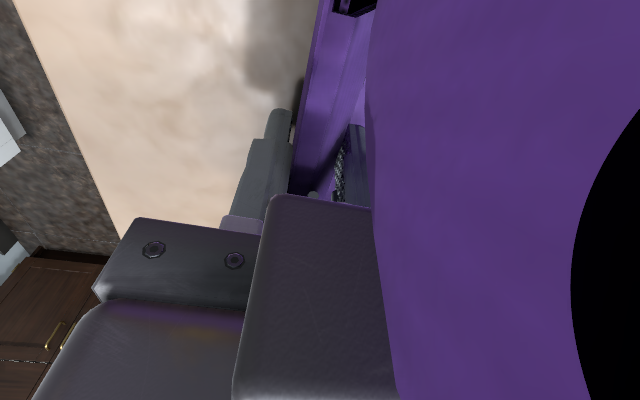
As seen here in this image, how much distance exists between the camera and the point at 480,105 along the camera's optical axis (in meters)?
0.024

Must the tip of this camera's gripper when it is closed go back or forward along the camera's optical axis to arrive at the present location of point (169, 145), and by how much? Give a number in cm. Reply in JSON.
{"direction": "forward", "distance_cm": 2.8}

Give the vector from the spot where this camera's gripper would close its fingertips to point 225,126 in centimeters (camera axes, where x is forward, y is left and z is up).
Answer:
(1.8, 5.3, 1.2)

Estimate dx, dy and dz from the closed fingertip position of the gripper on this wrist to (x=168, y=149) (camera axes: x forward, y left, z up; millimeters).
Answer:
(30, 93, 0)

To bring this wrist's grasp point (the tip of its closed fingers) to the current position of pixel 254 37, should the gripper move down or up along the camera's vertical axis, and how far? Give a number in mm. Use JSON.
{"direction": "up", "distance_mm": 46}

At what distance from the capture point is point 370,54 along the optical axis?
0.065 m

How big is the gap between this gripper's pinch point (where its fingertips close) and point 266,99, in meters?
0.036

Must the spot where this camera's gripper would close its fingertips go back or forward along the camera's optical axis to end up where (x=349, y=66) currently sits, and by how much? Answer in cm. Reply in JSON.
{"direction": "back", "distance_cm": 6.4}

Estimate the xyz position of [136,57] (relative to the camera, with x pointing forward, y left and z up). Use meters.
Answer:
(0.146, 0.092, 0.071)

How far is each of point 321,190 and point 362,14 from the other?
0.300ft

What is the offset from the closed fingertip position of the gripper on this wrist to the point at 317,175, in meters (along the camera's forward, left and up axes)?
(-0.035, -0.001, -0.022)

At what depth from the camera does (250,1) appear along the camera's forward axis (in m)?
0.129

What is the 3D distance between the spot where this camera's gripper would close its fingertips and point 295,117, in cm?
2.4

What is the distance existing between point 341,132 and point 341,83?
52mm

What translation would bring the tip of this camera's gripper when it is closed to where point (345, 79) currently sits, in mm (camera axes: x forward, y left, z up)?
(-62, -11, 7)

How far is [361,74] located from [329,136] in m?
0.039

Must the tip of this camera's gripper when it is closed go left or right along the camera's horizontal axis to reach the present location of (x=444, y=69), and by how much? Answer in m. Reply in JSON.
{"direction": "right", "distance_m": 0.016}

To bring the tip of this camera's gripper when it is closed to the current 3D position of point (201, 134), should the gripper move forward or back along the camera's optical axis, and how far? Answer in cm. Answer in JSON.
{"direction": "forward", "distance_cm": 2.2}

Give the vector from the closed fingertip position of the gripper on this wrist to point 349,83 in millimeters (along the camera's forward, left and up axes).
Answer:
(-51, -13, 10)

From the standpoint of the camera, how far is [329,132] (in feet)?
0.345
